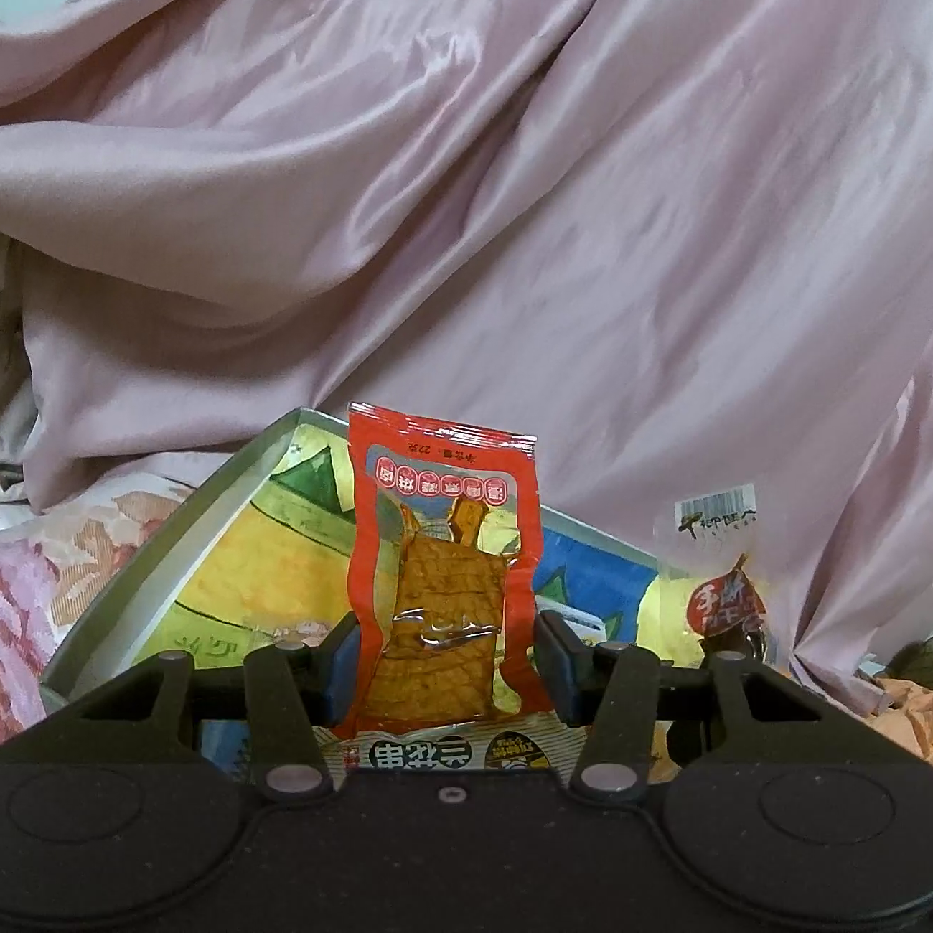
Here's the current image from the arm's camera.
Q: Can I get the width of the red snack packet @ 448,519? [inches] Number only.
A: 2.3
